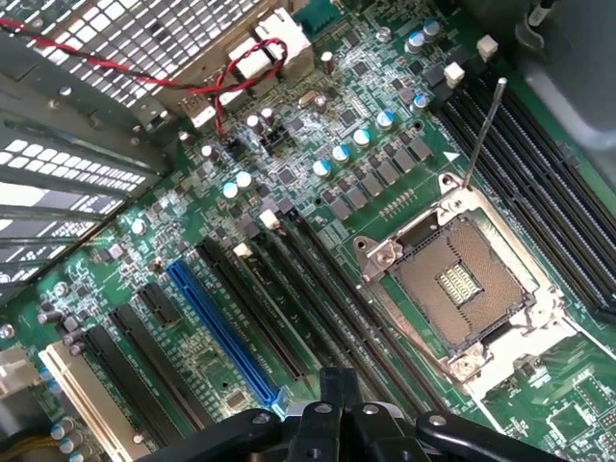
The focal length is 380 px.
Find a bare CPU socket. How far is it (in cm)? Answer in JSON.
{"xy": [458, 283], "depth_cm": 20.0}
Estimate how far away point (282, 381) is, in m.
0.208
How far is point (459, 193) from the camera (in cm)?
19.8
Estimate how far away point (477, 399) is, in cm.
18.0
